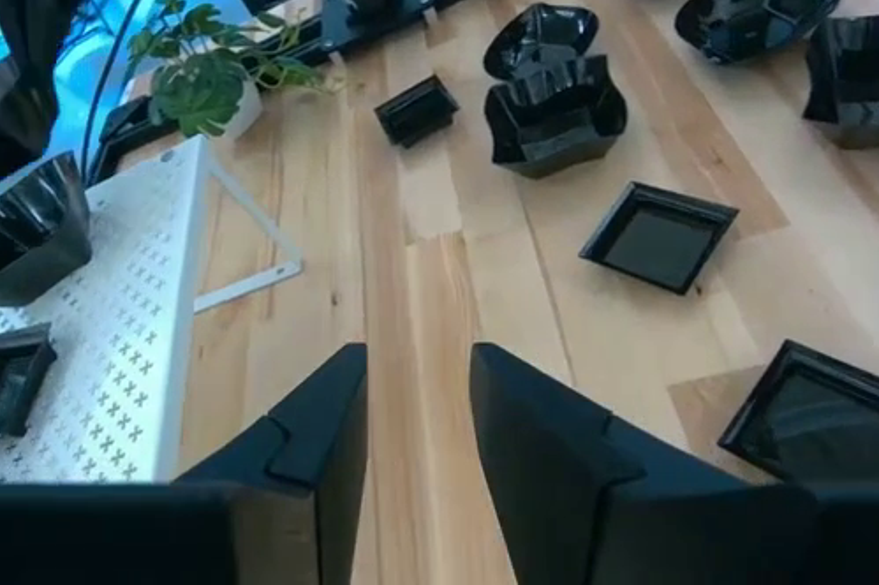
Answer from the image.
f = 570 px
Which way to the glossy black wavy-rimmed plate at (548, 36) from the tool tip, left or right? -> right
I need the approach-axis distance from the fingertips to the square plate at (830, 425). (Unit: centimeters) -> 11.3
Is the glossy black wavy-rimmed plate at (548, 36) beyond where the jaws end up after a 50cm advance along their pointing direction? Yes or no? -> no
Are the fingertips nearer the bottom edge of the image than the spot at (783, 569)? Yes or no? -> no
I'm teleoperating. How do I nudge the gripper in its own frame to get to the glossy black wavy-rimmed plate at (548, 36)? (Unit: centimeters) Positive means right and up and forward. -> 12.8, 7.9, 38.4
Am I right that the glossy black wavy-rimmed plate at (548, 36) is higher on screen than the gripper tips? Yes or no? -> yes
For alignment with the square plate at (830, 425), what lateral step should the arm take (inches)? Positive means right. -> 7.5
